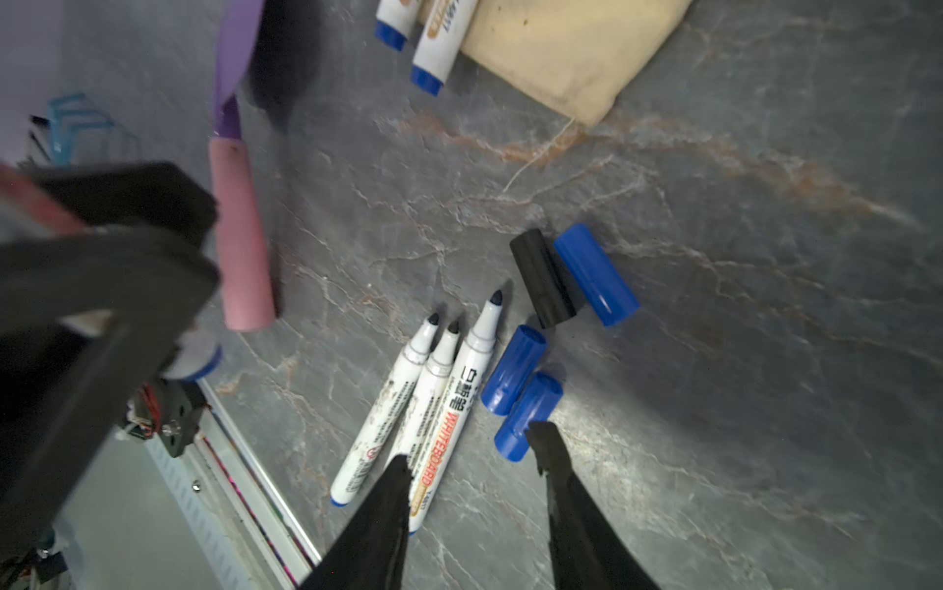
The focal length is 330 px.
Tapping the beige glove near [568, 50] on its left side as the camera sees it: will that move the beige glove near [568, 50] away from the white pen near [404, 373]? yes
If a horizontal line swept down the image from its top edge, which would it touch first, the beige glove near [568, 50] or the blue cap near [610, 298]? the beige glove
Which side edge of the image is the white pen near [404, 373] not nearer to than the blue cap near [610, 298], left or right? right
